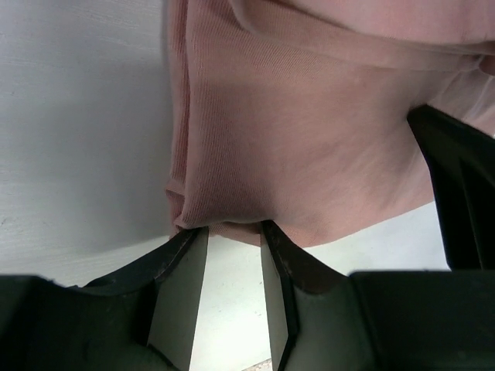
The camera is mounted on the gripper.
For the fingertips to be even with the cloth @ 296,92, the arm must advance 2.8 cm.
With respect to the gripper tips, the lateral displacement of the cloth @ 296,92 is 2.7 cm right.
